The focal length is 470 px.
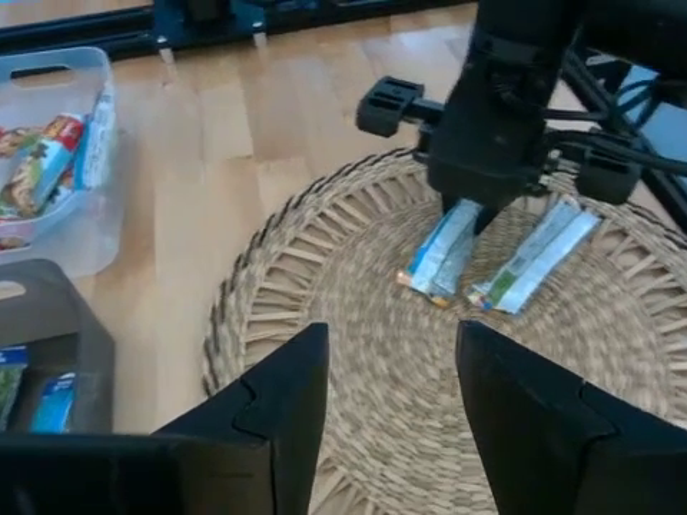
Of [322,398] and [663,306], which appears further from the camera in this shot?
[663,306]

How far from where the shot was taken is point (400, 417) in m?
0.296

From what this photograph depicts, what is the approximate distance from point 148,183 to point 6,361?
184 millimetres

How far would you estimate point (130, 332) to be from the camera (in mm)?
339

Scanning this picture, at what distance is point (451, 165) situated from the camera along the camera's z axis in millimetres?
256

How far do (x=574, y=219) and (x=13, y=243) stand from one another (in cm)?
40.8

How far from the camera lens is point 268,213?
395 millimetres

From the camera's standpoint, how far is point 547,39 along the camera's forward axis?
0.246 m

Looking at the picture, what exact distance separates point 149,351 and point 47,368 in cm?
7.1

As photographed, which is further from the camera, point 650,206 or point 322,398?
point 650,206

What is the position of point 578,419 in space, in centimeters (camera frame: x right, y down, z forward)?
(3.1, 2.2, 6.1)

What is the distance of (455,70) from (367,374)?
1.140 feet

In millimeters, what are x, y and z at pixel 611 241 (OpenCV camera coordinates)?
(211, -13, 365)

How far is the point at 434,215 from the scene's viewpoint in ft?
1.263

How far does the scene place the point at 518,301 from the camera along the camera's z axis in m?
0.319

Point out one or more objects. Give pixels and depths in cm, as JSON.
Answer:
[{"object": "green-edged bar", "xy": [536, 255], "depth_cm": 33.7}, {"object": "blue-edged bar", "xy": [442, 255], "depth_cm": 34.7}]

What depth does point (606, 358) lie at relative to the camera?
31.3cm

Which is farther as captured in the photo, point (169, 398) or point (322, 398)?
point (169, 398)
